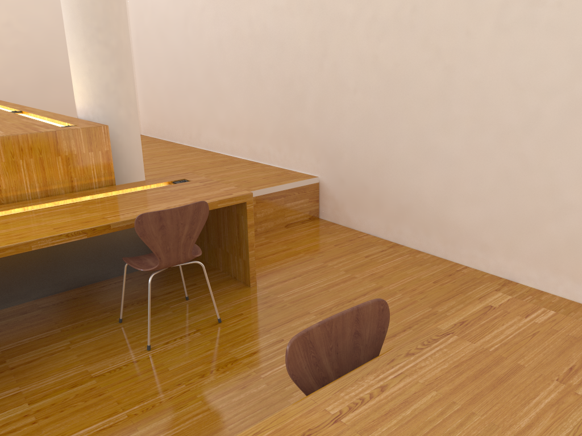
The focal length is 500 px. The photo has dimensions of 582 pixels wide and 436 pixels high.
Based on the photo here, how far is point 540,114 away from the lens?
2.83 m

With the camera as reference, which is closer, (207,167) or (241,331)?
(241,331)

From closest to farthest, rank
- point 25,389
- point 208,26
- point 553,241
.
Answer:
point 25,389 < point 553,241 < point 208,26

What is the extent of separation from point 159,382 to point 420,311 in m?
1.44

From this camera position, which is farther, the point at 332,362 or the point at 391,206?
the point at 391,206

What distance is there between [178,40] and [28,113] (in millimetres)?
2250

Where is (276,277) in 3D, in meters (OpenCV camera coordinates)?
(-0.09, 0.39, 3.28)

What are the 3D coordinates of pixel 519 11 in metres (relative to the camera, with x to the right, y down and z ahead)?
(1.27, -1.15, 2.81)

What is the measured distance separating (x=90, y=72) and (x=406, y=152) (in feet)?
7.45

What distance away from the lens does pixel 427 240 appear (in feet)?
11.9

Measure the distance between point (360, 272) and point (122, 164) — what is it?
6.17ft

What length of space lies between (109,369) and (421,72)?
2612 millimetres

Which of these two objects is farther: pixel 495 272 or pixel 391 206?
pixel 391 206

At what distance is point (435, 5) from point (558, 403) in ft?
8.93

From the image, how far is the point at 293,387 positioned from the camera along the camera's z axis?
2185mm

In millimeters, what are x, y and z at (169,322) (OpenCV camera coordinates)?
(-663, 571, 2743)

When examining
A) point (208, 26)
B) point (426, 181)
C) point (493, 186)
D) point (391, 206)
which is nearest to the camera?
point (493, 186)

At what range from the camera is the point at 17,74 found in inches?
234

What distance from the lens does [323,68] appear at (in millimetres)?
4075

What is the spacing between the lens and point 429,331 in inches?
57.0

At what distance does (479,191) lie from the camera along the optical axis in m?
3.22

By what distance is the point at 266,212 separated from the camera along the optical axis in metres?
4.09

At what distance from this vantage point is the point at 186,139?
20.0 feet
